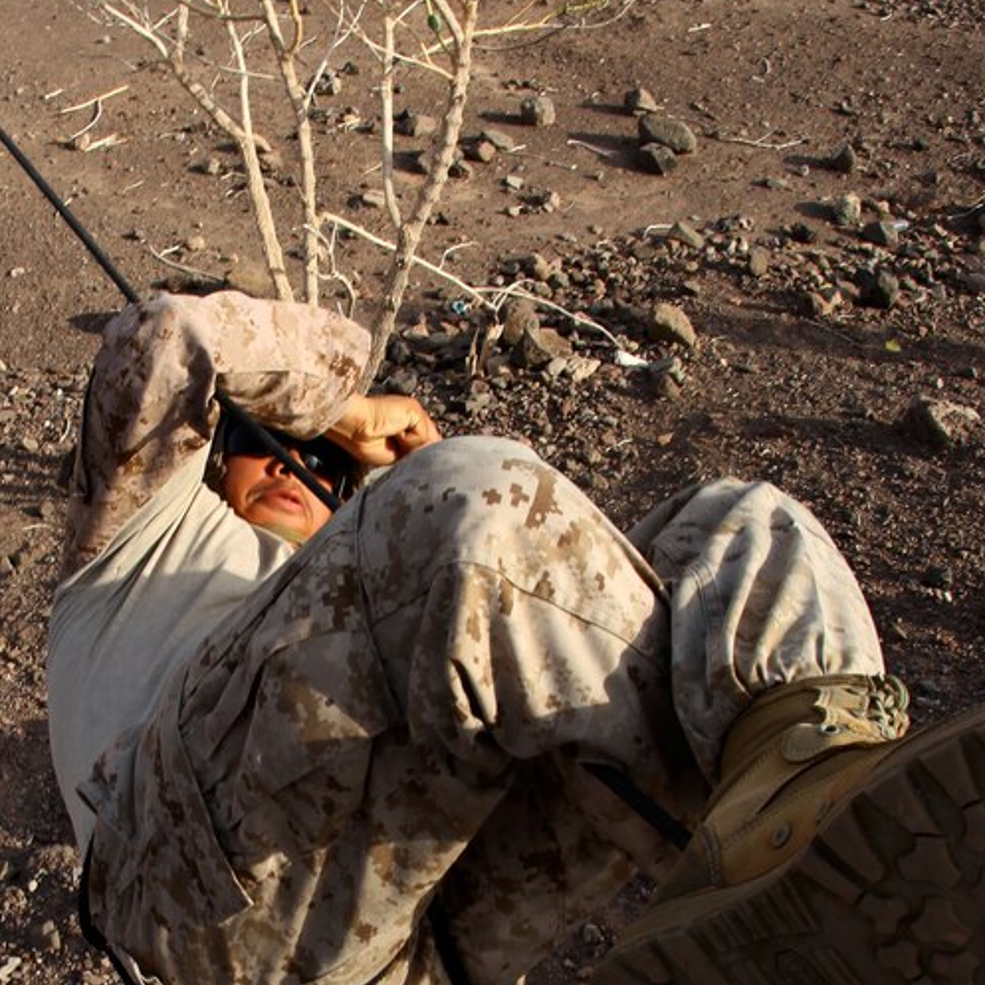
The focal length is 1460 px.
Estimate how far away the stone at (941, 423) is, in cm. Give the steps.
Edges: (904, 410), (974, 435)
Real span ≈ 21.8 cm
Span in the image = √((974 − 904)² + (435 − 410)²) = 74 px
Distance = focal length × real span / span in the image = 1460 × 21.8 / 74 = 430.1 cm
